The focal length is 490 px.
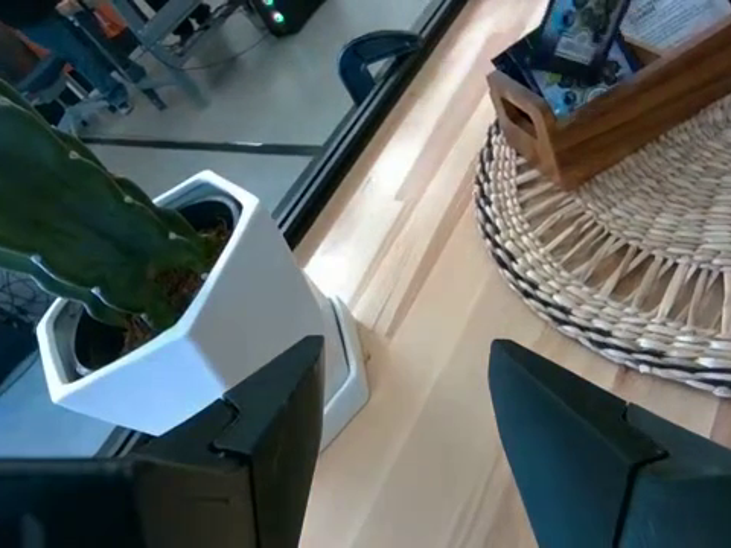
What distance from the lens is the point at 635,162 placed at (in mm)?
312

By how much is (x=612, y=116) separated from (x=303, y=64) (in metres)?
3.030

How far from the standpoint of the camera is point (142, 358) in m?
0.205

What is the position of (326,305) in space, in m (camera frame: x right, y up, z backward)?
(-0.025, -0.020, -0.320)

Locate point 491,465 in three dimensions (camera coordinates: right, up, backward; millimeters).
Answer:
(64, -97, -248)

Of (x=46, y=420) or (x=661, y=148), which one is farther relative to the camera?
(x=46, y=420)

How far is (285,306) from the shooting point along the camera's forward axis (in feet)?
0.829

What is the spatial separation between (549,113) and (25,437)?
244.1cm

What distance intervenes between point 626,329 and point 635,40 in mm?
195

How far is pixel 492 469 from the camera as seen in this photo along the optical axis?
0.810 ft

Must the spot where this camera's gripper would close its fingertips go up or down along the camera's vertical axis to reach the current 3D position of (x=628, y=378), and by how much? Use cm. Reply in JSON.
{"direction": "down", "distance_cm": 3.2}

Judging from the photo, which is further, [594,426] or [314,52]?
[314,52]

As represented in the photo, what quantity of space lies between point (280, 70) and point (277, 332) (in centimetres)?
320.4

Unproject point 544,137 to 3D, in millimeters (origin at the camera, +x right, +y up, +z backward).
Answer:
(111, 84, -304)

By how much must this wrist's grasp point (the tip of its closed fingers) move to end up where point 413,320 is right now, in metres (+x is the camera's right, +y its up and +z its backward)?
(0.020, -0.011, -0.219)

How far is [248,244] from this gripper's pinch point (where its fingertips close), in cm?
14.4

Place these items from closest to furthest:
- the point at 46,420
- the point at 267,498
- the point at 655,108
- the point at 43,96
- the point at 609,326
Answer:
the point at 267,498 → the point at 609,326 → the point at 655,108 → the point at 46,420 → the point at 43,96

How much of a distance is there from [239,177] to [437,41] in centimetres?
213.1

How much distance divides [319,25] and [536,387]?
3647 mm

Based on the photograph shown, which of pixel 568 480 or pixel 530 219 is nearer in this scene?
pixel 568 480

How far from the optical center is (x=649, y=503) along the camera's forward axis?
57mm

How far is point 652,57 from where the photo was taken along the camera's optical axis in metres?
0.306

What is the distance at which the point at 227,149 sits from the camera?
2.795 metres

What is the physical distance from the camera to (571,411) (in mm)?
72

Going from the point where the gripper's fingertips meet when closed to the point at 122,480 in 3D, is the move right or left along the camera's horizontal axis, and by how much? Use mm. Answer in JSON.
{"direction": "left", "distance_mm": 28}

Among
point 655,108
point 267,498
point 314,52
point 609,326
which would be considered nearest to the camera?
point 267,498

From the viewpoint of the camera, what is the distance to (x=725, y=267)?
24.6cm
